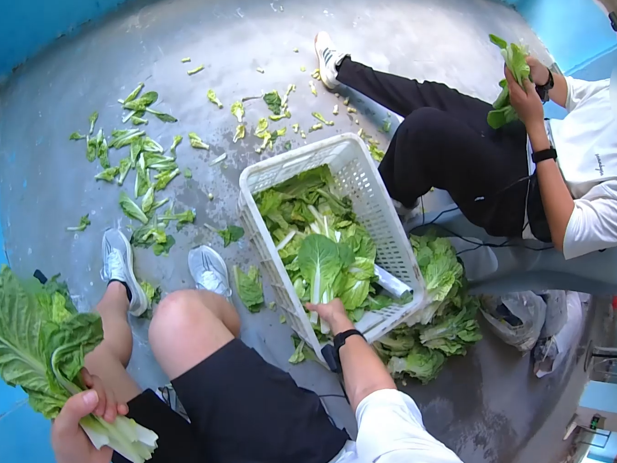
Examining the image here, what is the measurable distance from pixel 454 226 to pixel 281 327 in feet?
2.21

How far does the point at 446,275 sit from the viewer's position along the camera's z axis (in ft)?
2.42

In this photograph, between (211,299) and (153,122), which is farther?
(153,122)

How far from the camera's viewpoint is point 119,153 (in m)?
0.80

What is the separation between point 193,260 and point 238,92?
64.8cm

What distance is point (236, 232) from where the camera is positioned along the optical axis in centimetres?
90.1

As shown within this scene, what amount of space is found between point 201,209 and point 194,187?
80mm

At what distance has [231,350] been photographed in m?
0.34

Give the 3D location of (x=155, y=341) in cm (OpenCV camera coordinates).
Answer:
(-20.8, 15.2, 32.3)

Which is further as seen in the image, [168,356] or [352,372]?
[352,372]

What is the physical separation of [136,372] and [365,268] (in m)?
0.85

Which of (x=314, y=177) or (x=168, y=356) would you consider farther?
(x=314, y=177)

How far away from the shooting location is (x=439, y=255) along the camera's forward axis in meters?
0.79

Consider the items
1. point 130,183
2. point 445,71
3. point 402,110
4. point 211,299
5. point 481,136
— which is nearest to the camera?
point 211,299

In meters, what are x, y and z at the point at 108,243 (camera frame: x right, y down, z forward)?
(-0.609, 0.036, 0.700)

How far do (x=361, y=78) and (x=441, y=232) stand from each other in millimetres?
632

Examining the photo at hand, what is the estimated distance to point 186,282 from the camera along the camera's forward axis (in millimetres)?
827

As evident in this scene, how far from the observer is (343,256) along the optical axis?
797 millimetres

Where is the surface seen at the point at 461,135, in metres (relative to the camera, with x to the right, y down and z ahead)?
(0.389, -0.239, 0.599)

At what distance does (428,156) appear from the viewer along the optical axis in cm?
64.3

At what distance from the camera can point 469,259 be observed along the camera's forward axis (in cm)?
125.6

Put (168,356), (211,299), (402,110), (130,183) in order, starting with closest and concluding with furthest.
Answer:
1. (168,356)
2. (211,299)
3. (130,183)
4. (402,110)

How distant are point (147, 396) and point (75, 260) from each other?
62.0cm
